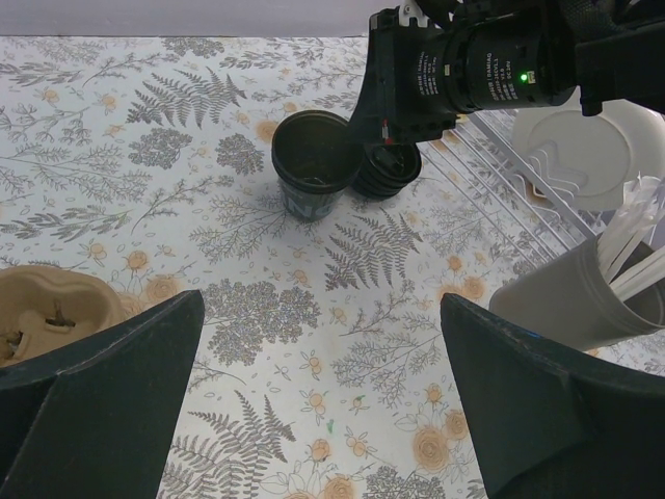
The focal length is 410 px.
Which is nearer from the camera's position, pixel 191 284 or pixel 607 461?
pixel 607 461

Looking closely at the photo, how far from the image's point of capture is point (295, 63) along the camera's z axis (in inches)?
23.83

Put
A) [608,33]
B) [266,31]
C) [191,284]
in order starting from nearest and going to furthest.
[608,33]
[191,284]
[266,31]

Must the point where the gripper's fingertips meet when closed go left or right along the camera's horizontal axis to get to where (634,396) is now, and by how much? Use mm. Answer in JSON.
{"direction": "right", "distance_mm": 46}

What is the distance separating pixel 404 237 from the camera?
521 millimetres

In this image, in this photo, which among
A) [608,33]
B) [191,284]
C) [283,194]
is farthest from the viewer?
[283,194]

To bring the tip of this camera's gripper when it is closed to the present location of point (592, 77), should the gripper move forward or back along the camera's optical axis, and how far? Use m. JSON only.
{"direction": "forward", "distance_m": 0.061}

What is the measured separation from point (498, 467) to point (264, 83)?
0.56 m

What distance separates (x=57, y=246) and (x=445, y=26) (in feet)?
1.28

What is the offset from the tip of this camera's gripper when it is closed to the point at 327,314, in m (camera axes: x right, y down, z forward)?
(0.005, 0.048, 0.289)

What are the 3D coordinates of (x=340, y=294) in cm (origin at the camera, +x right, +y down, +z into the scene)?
(1.8, 4.6, 45.4)

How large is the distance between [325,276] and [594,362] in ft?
1.24

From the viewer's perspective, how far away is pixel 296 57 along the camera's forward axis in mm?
612

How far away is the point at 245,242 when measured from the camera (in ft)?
1.46

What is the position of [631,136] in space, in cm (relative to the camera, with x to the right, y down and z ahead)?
(37.3, -14.1, 48.9)

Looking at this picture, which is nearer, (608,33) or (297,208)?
(608,33)

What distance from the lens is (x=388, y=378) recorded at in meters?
0.43

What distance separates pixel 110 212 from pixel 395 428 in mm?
361

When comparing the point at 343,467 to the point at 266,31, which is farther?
the point at 266,31

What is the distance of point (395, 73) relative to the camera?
302 mm

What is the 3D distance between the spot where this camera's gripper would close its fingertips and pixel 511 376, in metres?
0.07

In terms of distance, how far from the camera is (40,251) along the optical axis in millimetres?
374

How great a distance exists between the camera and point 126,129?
462 mm

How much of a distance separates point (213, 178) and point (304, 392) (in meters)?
0.26

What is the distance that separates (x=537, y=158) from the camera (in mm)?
594

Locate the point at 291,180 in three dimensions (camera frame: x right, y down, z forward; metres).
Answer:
(-0.031, -0.068, 0.384)

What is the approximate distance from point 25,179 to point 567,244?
27.71 inches
